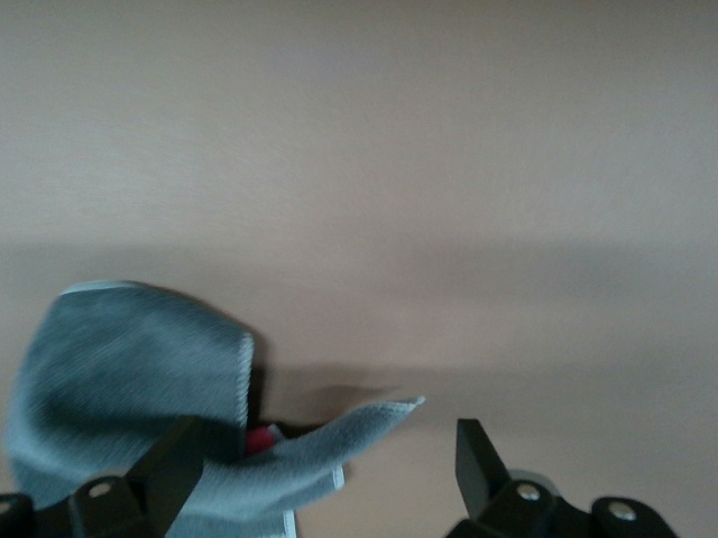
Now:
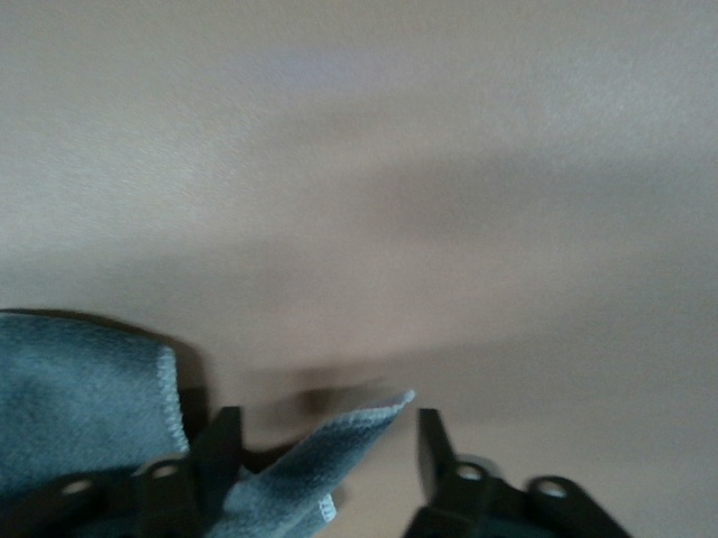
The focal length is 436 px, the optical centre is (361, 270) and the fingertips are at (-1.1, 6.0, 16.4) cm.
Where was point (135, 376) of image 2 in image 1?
[224, 349]
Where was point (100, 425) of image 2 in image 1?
[188, 380]
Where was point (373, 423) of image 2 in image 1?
[394, 412]
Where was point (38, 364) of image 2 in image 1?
[157, 327]
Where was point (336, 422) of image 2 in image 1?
[367, 408]
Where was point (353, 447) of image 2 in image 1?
[375, 432]
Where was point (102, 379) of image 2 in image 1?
[199, 347]
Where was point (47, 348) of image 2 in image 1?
[166, 316]
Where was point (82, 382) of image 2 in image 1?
[184, 347]
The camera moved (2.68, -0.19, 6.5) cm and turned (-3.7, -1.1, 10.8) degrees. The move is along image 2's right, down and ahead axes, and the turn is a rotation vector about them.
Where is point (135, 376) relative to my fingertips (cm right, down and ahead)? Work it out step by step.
Match in image 1: (224, 349)
Lens distortion: small
With the camera's turn undone = (224, 349) rotated by (3.7, 1.1, -10.8) degrees = (249, 343)
Disparity in x = 249 - 135 = 114 px
Pixels from centre = 249 - 361 = -112 px
Depth = (focal length * move right - pixels from centre * move ahead) / disparity = (436 * 2.68 - (-112) * 6.5) / 114 = (1168.48 - (-728)) / 114 = 1896.48 / 114 = 16.6 cm
Right of the camera = (x - centre x) * depth / focal length = (135 - 361) * 16.6 / 436 = -8.6 cm
Down from the camera = (y - centre y) * depth / focal length = (376 - 270) * 16.6 / 436 = 4.0 cm
From the fingertips = (right, down, depth) - fingertips = (-8.6, 4.0, 16.6) - (-1.1, 6.0, 16.4) = (-7.5, -2.0, 0.2) cm
Between the fingers? no
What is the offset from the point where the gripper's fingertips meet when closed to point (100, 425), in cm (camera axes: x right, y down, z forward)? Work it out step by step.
Match in image 1: (188, 380)
Lens distortion: small
With the camera's turn undone = (188, 380) rotated by (3.7, 1.1, -10.8) degrees = (221, 379)
Disparity in x = 221 - 100 = 121 px
Pixels from centre = 221 - 361 = -140 px
Depth = (focal length * move right - pixels from centre * move ahead) / disparity = (436 * 2.68 - (-140) * 6.5) / 121 = (1168.48 - (-910)) / 121 = 2078.48 / 121 = 17.2 cm
Right of the camera ≈ -10.5 cm
Down from the camera ≈ 6.2 cm
From the fingertips = (right, down, depth) - fingertips = (-10.5, 6.2, 17.2) - (-1.1, 6.0, 16.4) = (-9.4, 0.2, 0.8) cm
Between the fingers? no
